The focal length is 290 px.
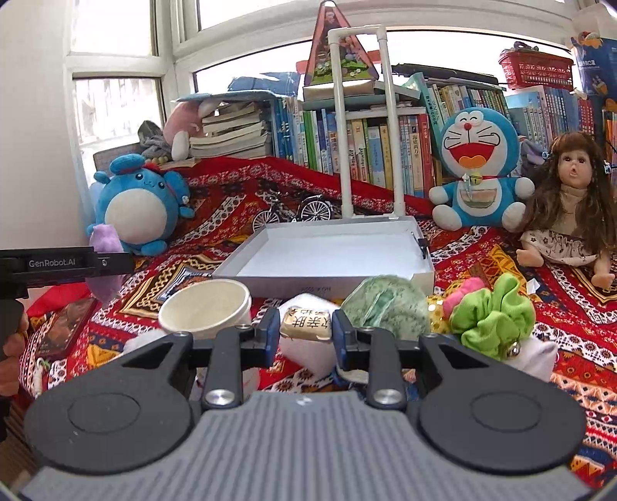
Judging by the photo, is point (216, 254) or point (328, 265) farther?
point (216, 254)

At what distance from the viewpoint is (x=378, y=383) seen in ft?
0.204

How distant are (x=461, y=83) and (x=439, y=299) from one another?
1.788 feet

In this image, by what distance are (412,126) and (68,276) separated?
0.639m

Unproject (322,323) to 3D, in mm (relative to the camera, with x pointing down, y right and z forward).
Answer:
(35, 8, 128)

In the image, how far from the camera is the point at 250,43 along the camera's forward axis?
707mm

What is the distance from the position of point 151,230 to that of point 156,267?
9.8 cm

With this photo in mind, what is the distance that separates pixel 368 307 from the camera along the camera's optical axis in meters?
0.208

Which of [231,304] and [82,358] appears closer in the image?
[231,304]

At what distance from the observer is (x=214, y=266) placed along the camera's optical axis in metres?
0.495

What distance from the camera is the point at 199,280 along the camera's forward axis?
1.486 feet

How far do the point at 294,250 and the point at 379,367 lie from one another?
45.0cm

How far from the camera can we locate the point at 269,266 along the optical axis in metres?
0.470

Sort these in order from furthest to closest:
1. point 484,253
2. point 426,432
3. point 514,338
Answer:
point 484,253, point 514,338, point 426,432

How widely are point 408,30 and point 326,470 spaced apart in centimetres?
90.0

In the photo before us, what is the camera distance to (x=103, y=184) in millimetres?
526

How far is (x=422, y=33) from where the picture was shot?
1.949 ft

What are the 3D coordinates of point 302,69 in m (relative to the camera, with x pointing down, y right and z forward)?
(-0.453, -0.009, 0.640)

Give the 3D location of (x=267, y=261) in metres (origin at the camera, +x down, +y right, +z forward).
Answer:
(0.026, -0.066, 0.489)

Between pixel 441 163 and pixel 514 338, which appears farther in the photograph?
pixel 441 163

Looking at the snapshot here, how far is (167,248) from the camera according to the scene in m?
0.632

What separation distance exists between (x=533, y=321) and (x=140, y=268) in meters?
0.654

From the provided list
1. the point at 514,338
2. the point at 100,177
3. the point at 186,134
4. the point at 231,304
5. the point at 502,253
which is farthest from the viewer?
the point at 186,134
